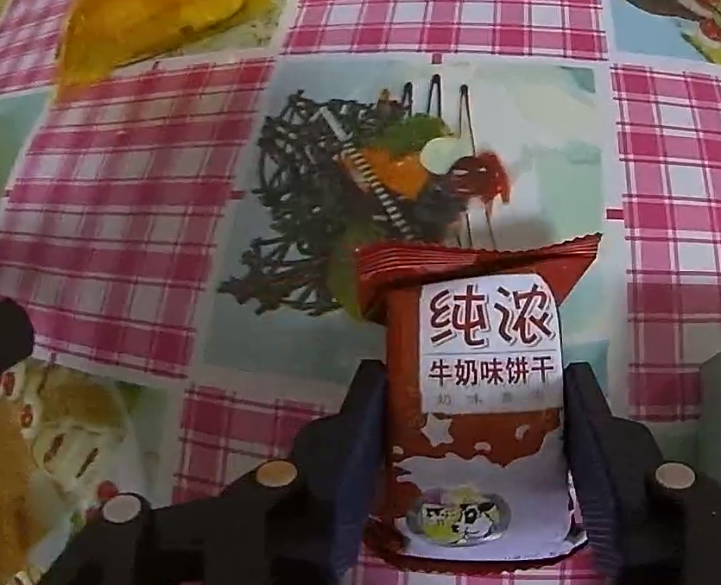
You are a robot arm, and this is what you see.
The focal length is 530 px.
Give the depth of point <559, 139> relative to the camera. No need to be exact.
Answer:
16 centimetres.
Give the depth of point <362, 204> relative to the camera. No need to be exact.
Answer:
16 centimetres.
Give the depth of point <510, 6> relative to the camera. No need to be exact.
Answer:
18 centimetres.
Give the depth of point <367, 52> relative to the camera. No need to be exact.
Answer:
18 centimetres.
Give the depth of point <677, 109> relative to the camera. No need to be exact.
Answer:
15 centimetres.
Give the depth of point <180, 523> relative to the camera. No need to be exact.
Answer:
8 centimetres.
